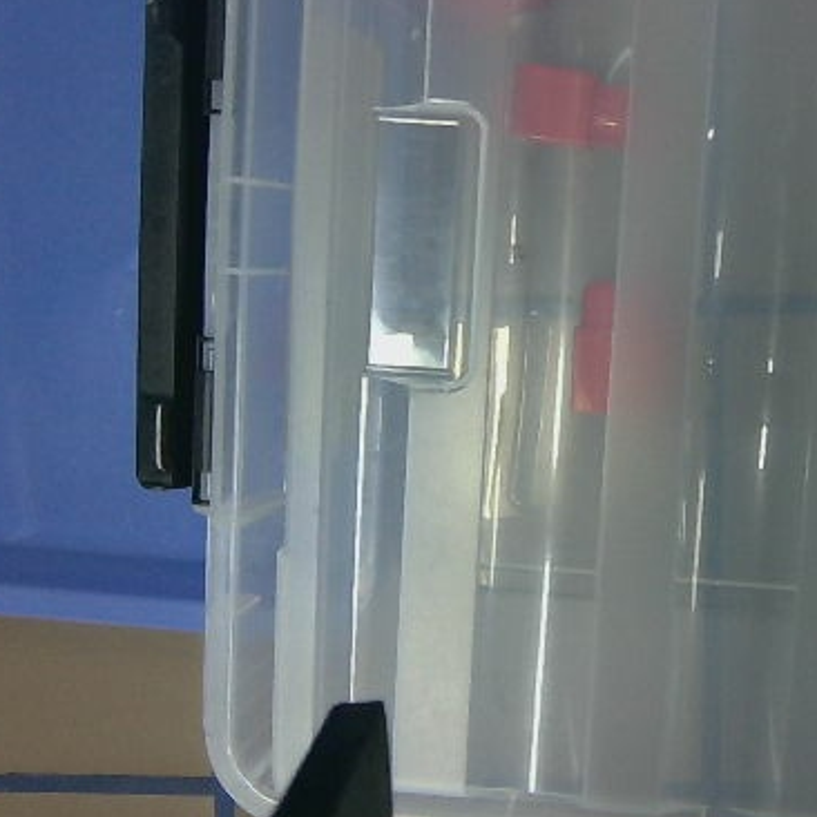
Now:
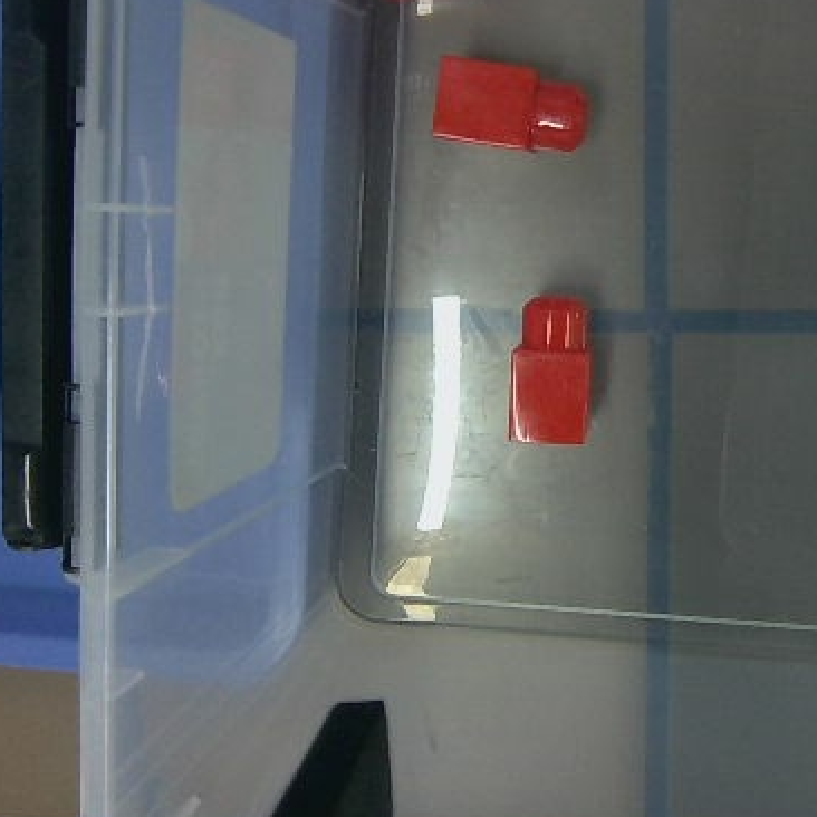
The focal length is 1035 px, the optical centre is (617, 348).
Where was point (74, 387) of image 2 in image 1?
[207, 340]
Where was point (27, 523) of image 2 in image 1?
[158, 465]
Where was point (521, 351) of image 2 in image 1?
[579, 332]
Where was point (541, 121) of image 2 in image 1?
[599, 120]
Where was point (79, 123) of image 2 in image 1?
[215, 111]
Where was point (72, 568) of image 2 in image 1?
[201, 500]
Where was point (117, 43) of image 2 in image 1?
[251, 41]
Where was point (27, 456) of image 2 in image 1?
[159, 406]
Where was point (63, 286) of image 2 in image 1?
[194, 256]
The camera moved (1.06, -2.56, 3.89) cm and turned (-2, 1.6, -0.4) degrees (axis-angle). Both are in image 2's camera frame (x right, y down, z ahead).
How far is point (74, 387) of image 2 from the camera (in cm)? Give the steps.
In image 1: (207, 340)
Lens distortion: small
Without the rotation = (207, 340) rotated by (2, -1.6, 0.4) degrees = (173, 301)
Shift in x = 173 - 74 = 99 px
Pixels from centre = 173 - 617 = -444 px
Depth = (focal length × move right - pixels from centre × move ahead) / shift = (1035 × 1.06 - (-444) × 3.89) / 99 = (1097.1 - (-1727.16)) / 99 = 2824.26 / 99 = 28.5 cm
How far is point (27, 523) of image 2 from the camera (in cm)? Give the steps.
In image 1: (158, 465)
Lens distortion: small
Without the rotation = (158, 465) rotated by (2, -1.6, 0.4) degrees = (124, 426)
Shift in x = 124 - 27 = 97 px
Pixels from centre = 124 - 617 = -493 px
Depth = (focal length × move right - pixels from centre × move ahead) / shift = (1035 × 1.06 - (-493) × 3.89) / 97 = (1097.1 - (-1917.77)) / 97 = 3014.87 / 97 = 31.1 cm
